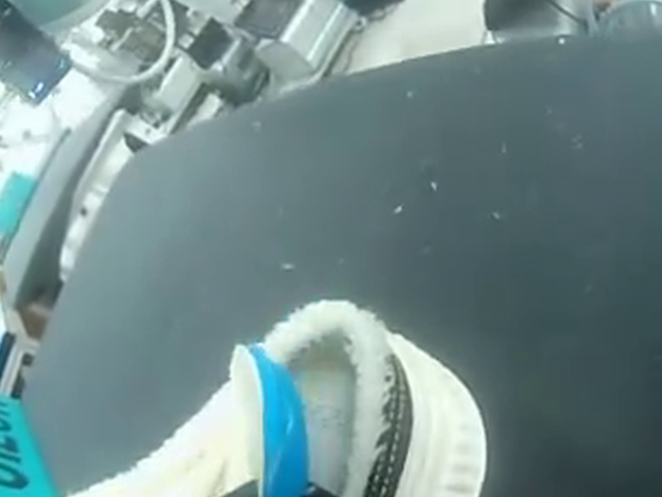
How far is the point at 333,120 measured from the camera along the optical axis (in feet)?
0.907

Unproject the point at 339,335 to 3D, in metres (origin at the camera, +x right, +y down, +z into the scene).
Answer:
(0.002, 0.023, 0.119)

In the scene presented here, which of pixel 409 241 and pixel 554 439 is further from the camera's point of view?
pixel 409 241

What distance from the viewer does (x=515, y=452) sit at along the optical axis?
12.0 centimetres

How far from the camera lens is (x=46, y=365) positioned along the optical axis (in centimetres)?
46.7

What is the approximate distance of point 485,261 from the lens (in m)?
0.161

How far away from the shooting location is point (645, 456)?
94 mm

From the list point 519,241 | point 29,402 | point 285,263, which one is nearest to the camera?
point 519,241

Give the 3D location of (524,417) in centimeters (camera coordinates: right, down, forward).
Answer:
(6.0, 4.8, 12.4)

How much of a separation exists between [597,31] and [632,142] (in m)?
0.073

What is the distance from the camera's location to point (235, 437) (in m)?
0.121

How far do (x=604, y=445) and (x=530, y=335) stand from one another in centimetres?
4.3

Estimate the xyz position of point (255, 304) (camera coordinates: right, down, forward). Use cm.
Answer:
(-4.0, 2.9, 23.8)

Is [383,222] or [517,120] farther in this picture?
[383,222]

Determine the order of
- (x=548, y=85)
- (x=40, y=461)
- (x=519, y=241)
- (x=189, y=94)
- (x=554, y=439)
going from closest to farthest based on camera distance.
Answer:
(x=554, y=439)
(x=519, y=241)
(x=548, y=85)
(x=40, y=461)
(x=189, y=94)

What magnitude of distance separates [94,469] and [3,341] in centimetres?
102.0

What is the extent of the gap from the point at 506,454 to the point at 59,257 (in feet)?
3.892

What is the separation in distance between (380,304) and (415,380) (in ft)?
0.247

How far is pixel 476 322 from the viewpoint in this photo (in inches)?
5.96

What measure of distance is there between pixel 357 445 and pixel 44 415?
1.496ft

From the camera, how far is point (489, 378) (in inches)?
5.43

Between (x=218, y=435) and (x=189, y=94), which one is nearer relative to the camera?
(x=218, y=435)

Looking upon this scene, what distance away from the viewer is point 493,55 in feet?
0.694
